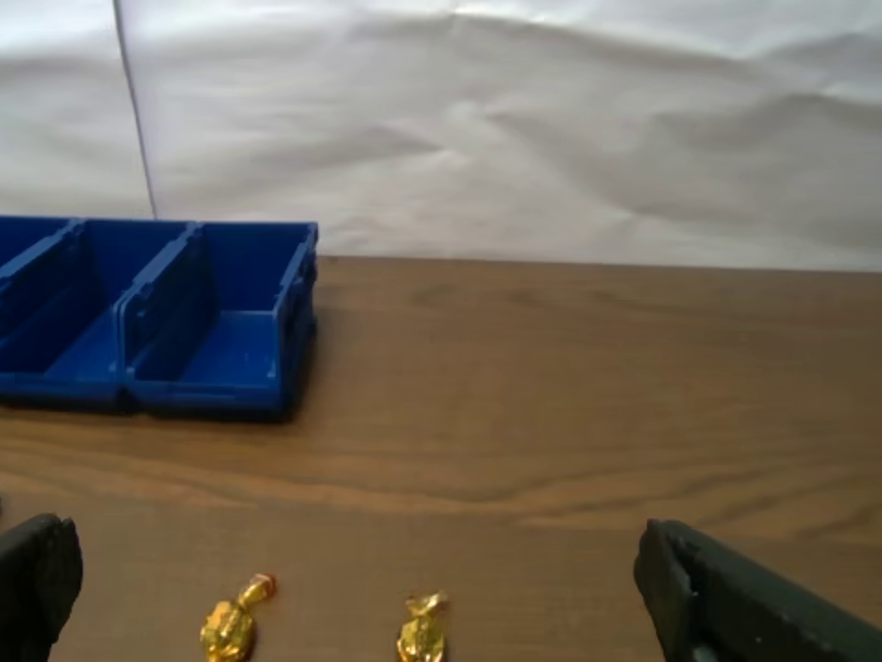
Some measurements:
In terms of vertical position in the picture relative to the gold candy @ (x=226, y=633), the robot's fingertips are further up.
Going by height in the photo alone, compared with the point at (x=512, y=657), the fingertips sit higher.
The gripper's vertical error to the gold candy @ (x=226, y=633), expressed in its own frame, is 15.3 centimeters down.
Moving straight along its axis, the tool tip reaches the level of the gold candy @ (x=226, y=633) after 8.7 centimeters.
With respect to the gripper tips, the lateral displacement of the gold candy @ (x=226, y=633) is 5.9 centimeters left.
